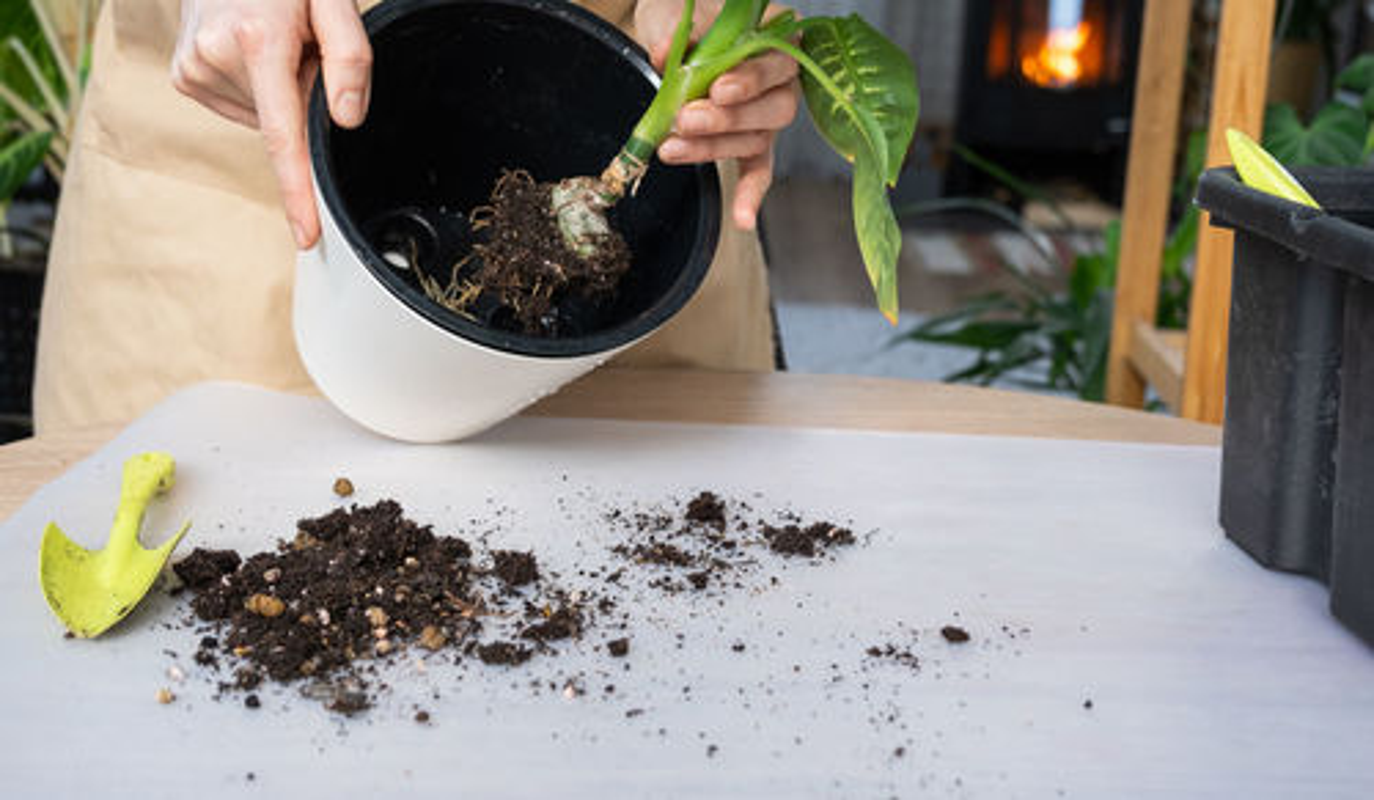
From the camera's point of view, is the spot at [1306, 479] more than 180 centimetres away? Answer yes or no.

no

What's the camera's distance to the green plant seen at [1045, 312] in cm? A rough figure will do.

226 centimetres

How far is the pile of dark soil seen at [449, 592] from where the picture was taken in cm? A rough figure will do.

97 centimetres

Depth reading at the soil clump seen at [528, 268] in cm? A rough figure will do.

107 centimetres

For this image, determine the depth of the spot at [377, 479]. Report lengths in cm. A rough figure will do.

109 centimetres

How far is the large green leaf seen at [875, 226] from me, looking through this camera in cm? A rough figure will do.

96 centimetres

